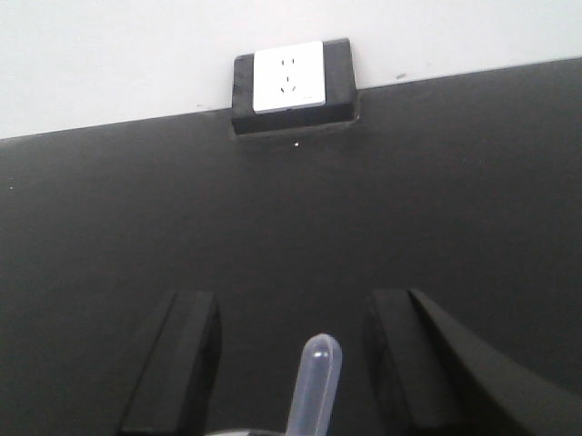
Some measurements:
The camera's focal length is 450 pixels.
The spot at (x=571, y=26) and the spot at (x=23, y=167): which is further from the camera? Use a full sentence.
=> Comparing the spot at (x=571, y=26) with the spot at (x=23, y=167), the object at greater depth is the spot at (x=23, y=167).
Find the distance between the spot at (x=398, y=337) and the camera. Use inches. Use a full sentence.
=> The camera's distance to the spot at (x=398, y=337) comes out to 4 inches.
So how far away from us is the spot at (x=426, y=123) in this picture? Use inches. Use a full sentence.
=> The camera sees the spot at (x=426, y=123) at a depth of 19 inches.
Tell me the distance from the viewpoint to the spot at (x=410, y=33). Use inches. Use a full sentence.
=> From where the picture was taken, the spot at (x=410, y=33) is about 21 inches away.
